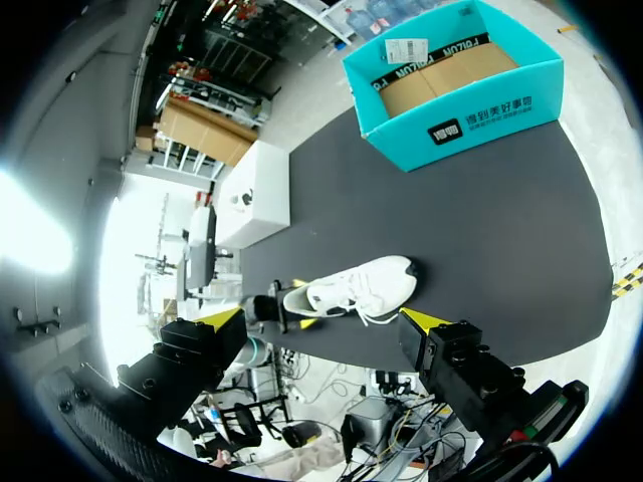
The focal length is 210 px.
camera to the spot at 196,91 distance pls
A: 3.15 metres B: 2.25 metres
B
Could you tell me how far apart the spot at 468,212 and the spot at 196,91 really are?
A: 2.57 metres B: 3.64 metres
B
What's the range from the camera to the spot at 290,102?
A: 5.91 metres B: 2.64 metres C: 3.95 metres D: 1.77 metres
B
